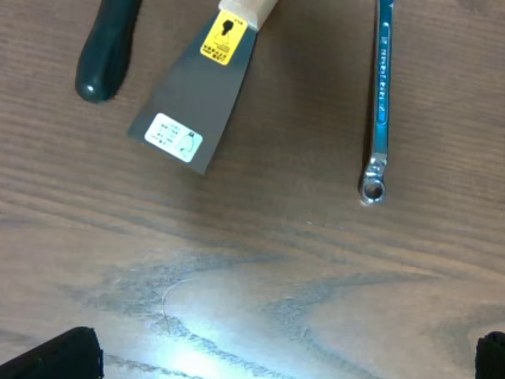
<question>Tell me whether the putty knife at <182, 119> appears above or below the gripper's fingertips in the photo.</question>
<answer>Above.</answer>
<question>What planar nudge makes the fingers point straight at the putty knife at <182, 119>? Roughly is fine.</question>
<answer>Left by 6 cm / up by 2 cm.</answer>
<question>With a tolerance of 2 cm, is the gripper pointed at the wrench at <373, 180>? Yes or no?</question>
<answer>No.</answer>
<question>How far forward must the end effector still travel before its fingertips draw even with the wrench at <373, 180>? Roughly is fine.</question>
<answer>15 cm.</answer>
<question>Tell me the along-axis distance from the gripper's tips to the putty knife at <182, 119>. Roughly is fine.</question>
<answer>16 cm.</answer>
